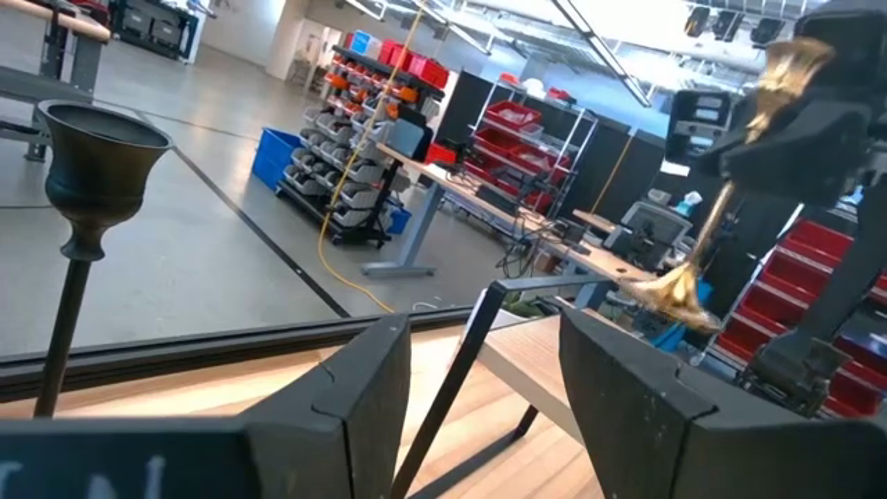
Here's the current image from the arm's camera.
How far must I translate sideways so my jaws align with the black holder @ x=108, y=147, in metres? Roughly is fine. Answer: 0.11 left
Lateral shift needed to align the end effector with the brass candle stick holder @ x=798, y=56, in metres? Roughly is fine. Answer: 0.21 right
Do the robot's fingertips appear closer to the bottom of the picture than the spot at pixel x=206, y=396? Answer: no
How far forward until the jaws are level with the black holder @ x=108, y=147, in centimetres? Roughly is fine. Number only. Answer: 3
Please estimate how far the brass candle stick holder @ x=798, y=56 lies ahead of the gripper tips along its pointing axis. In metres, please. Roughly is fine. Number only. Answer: 0.20
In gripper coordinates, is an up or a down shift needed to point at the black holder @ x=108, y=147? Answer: up
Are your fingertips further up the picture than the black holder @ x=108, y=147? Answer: no
